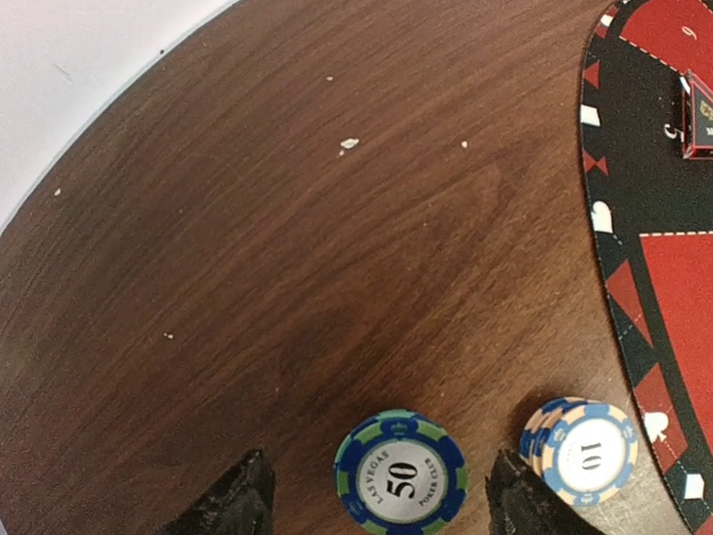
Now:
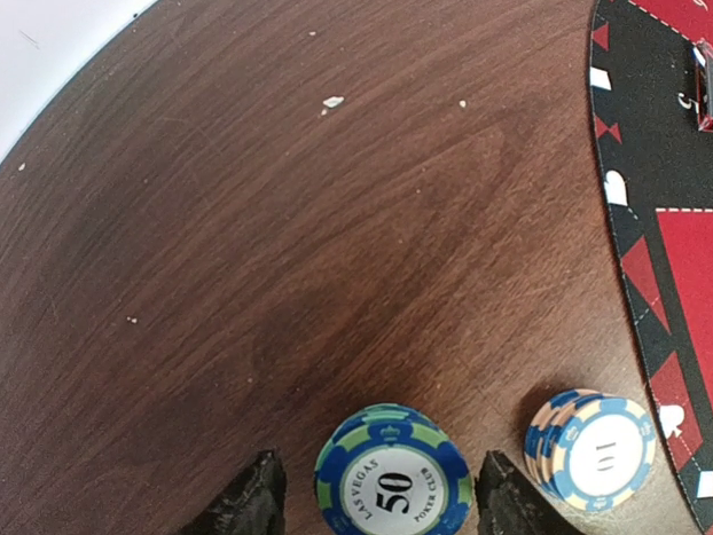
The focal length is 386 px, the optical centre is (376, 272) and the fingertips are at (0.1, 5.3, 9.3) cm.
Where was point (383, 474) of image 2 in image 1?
[392, 463]
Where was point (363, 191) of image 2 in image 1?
[377, 225]
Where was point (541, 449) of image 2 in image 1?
[533, 449]
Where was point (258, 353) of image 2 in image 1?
[284, 366]
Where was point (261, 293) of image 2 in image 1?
[288, 314]
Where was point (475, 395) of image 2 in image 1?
[474, 402]
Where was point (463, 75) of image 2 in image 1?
[465, 117]
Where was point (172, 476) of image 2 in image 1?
[202, 475]
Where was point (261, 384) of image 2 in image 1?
[287, 393]
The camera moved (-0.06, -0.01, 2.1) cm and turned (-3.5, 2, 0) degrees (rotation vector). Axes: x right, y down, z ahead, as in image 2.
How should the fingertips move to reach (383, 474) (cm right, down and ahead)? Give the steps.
Match in image 1: (392, 463)
Lens distortion: large, but it mostly cancels out here
With the camera's turn undone = (392, 463) rotated by (3.5, -2, 0) degrees = (378, 434)
Shift in y = 434 - 474 = -40 px
Pixels from centre = 434 - 272 = 162 px
Depth = (focal length * move down - pixels from centre * move ahead) / shift = (386 * (-0.01) - 162 * 2.1) / (-40) = (-3.86 - 340.2) / (-40) = -344.06 / (-40) = 8.6 cm
Right of the camera ~ 0.2 cm
Down from the camera ~ 4.9 cm
From the fingertips = (right, down, depth) - fingertips = (0.2, 4.9, 8.6) - (0.1, 5.3, 9.3) = (0.1, -0.4, -0.7) cm
Between the fingers? yes
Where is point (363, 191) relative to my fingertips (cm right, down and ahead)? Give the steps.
Match in image 1: (377, 225)
Lens distortion: small
With the camera's turn undone = (377, 225) rotated by (3.5, -2, 0) degrees = (363, 201)
Shift in y = 201 - 191 = 10 px
Pixels from centre = 201 - 272 = -71 px
Depth = (focal length * move down - pixels from centre * move ahead) / shift = (386 * (-0.01) - (-71) * 2.1) / 10 = (-3.86 - (-149.1)) / 10 = 145.24 / 10 = 14.5 cm
Right of the camera = (x - centre x) * depth / focal length = (363 - 376) * 14.5 / 386 = -0.5 cm
Down from the camera = (y - centre y) * depth / focal length = (191 - 272) * 14.5 / 386 = -3.0 cm
From the fingertips = (right, down, depth) - fingertips = (-0.5, -3.0, 14.5) - (0.1, 5.3, 9.3) = (-0.6, -8.3, 5.2) cm
Between the fingers? no
